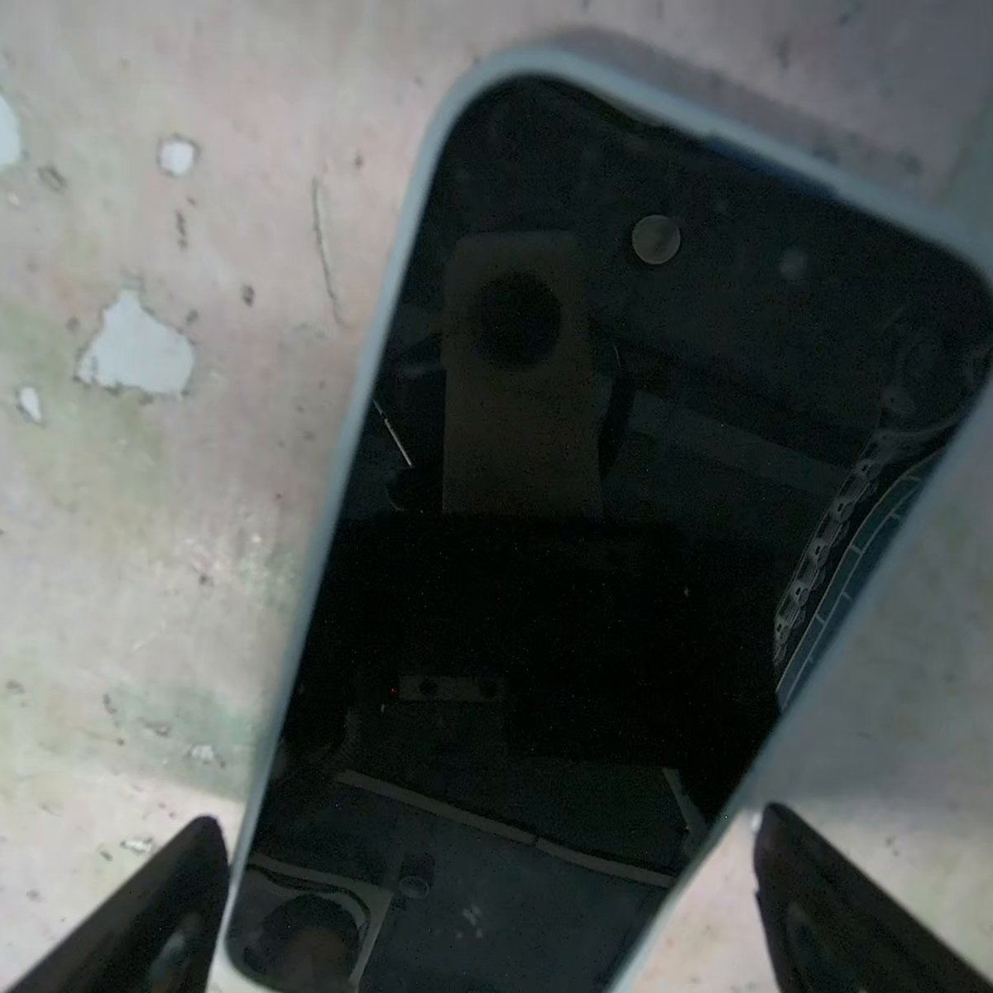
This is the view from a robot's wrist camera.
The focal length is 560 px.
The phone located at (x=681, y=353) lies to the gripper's right.
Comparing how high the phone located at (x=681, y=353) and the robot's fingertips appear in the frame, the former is higher.
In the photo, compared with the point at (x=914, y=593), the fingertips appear lower.
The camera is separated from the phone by 7.9 centimeters.
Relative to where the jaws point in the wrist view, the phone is 7.1 centimeters up.
